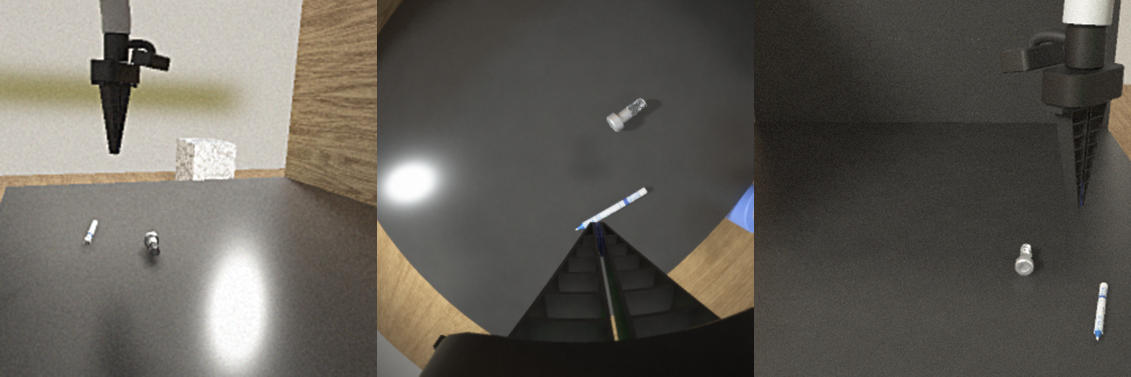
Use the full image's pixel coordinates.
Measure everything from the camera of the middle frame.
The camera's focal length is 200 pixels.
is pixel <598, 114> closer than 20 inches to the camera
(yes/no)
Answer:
Yes
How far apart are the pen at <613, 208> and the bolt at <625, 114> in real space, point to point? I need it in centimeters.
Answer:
13.1 centimeters
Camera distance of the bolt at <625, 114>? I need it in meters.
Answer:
0.246 meters
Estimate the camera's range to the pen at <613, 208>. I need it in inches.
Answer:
11.2 inches
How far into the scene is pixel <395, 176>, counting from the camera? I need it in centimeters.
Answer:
32.0 centimeters
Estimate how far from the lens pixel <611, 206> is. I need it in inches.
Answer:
11.4 inches
